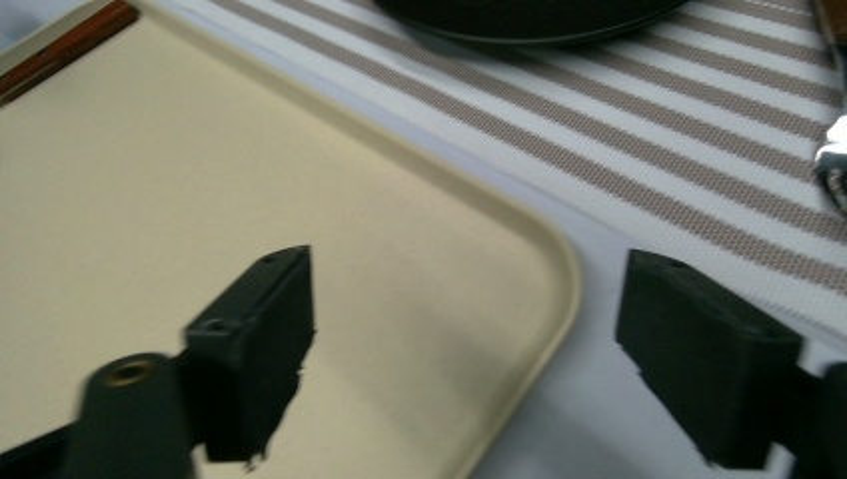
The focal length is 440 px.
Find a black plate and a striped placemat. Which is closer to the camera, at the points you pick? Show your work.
Black plate: pixel (480, 20), depth ~ 22.2 cm
Striped placemat: pixel (660, 124), depth ~ 19.4 cm
Compare the depths: 19.4 < 22.2
Closer: striped placemat
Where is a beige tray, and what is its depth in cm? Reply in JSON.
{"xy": [184, 166], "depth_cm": 22.1}
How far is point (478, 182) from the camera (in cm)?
17.6
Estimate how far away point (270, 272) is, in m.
0.081
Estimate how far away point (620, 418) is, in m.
0.139
